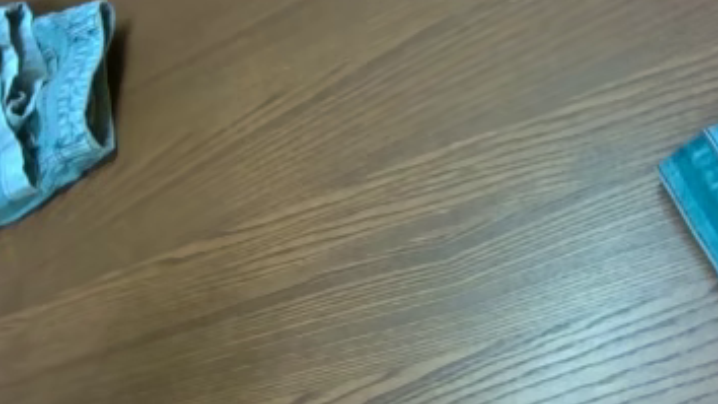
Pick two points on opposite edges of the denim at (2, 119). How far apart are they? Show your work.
Physical size ≈ 24.2 cm
Edges: (1, 6), (4, 223)
Apparent size = √((4 - 1)² + (223 - 6)²) = 217 px
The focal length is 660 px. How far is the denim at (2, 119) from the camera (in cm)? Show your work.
Distance from the camera = focal length × physical size / apparent size = 660 × 24.2 / 217 = 73.6 cm
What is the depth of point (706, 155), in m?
0.410
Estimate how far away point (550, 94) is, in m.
0.512
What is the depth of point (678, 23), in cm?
48.7
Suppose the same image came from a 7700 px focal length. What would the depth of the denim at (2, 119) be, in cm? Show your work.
Distance from the camera = focal length × physical size / apparent size = 7700 × 24.2 / 217 = 858.7 cm
